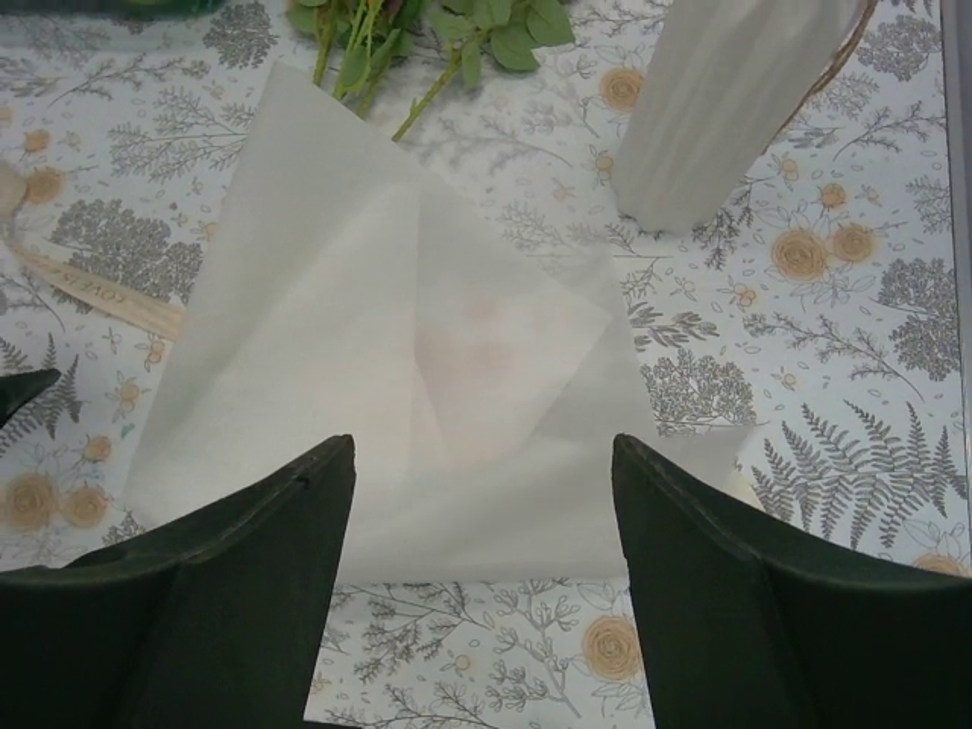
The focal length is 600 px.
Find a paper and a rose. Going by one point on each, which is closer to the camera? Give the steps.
Paper: pixel (359, 307), depth ≈ 42.8 cm
Rose: pixel (612, 652), depth ≈ 37.9 cm
Depths: 37.9 < 42.8
Closer to the camera: rose
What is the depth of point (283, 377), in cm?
41.8
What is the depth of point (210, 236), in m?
0.444
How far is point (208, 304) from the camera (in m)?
0.428
